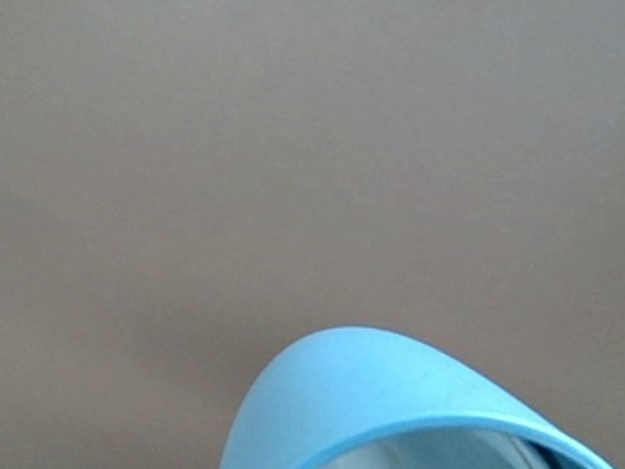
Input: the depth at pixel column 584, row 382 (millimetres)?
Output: 409 millimetres.
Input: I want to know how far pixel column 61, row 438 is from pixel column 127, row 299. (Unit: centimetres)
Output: 8.9 centimetres.
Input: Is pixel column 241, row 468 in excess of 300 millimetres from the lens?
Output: No.
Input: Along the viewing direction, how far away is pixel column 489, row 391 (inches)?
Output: 5.9 inches.
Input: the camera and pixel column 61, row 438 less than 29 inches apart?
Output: Yes.
